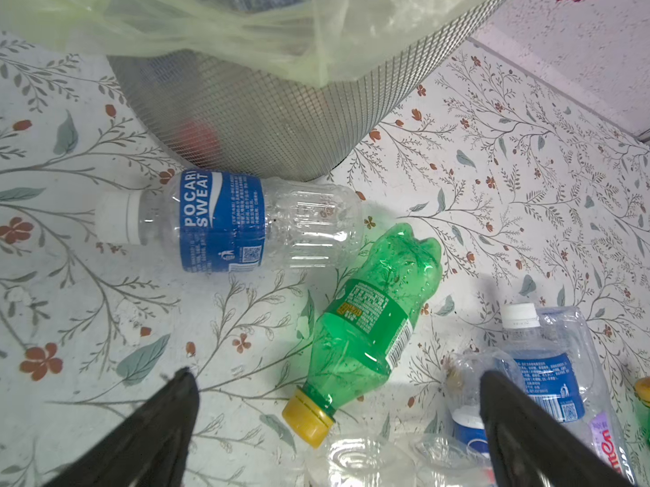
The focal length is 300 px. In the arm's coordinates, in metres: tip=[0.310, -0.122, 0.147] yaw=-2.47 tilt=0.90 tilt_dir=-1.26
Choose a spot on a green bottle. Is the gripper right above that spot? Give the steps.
Green bottle: at (363, 330)
Where the gripper would land: (268, 359)
Gap right in the image ~ 0.049 m
Gap up in the image ~ 0.018 m
Image right, in the arm's axes = (cos(yaw), sin(yaw)) = (cos(-2.47), sin(-2.47)) = (-0.783, -0.622)
Image up, in the arm's axes = (-sin(yaw), cos(yaw)) = (0.622, -0.783)
Move = gap right * image right + gap up * image up = 0.049 * (-0.783, -0.622) + 0.018 * (0.622, -0.783) = (-0.027, -0.045) m
Target = tip + move = (0.310, -0.122) + (-0.027, -0.045) = (0.283, -0.167) m
Distance to move = sqrt((-0.027)**2 + (-0.045)**2) = 0.052 m
Lined up (within 0.02 m)? 0.052 >= 0.02, so no
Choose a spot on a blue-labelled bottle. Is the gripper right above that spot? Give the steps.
Blue-labelled bottle: at (235, 223)
Where the gripper would land: (268, 359)
Gap right in the image ~ -0.035 m
Gap up in the image ~ 0.073 m
Image right, in the arm's axes = (cos(yaw), sin(yaw)) = (cos(-2.47), sin(-2.47)) = (-0.783, -0.622)
Image up, in the arm's axes = (-sin(yaw), cos(yaw)) = (0.622, -0.783)
Move = gap right * image right + gap up * image up = -0.035 * (-0.783, -0.622) + 0.073 * (0.622, -0.783) = (0.073, -0.035) m
Target = tip + move = (0.310, -0.122) + (0.073, -0.035) = (0.383, -0.157) m
Distance to move = sqrt(0.073**2 + (-0.035)**2) = 0.081 m
Lined up (within 0.02 m)? 0.081 >= 0.02, so no
